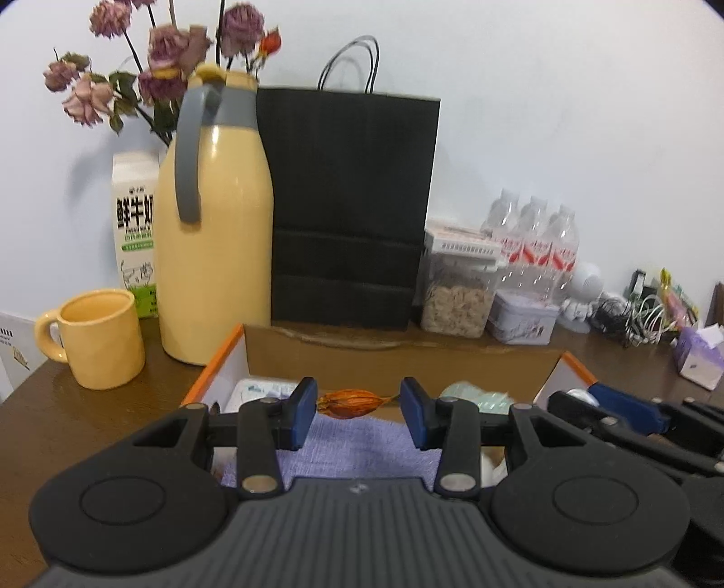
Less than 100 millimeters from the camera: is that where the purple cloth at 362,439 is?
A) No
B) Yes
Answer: A
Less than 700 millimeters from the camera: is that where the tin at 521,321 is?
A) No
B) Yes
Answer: B
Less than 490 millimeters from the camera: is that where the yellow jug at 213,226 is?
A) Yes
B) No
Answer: A
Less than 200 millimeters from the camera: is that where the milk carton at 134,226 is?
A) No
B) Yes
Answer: A
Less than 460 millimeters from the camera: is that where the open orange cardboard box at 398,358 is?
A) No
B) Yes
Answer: B
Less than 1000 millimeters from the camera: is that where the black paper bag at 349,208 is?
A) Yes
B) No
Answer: A
